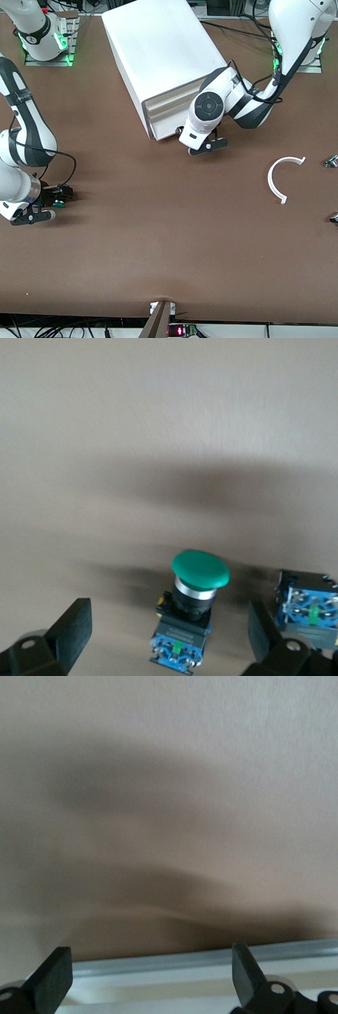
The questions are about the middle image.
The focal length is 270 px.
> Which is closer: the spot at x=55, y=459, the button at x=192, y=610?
button at x=192, y=610
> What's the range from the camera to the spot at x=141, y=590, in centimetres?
21.2
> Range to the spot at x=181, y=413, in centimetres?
18.0
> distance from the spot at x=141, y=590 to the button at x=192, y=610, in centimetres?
5.2
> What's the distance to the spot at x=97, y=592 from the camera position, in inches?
8.7
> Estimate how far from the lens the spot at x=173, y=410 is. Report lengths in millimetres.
181
